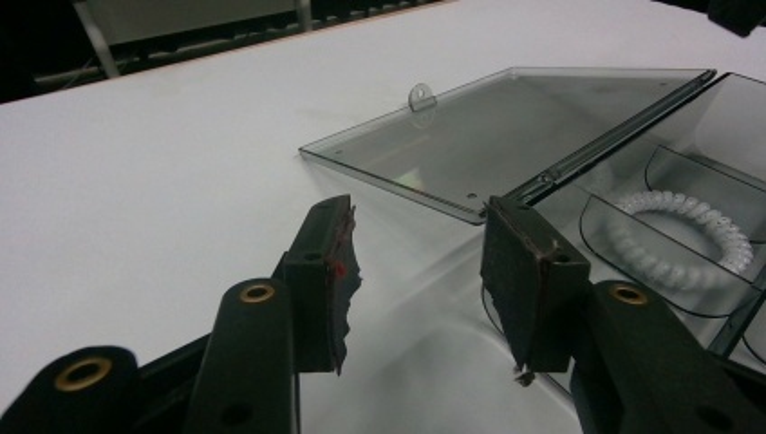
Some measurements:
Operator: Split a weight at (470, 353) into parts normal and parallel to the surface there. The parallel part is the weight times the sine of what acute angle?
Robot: 0°.
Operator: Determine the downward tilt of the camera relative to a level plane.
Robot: 44°.
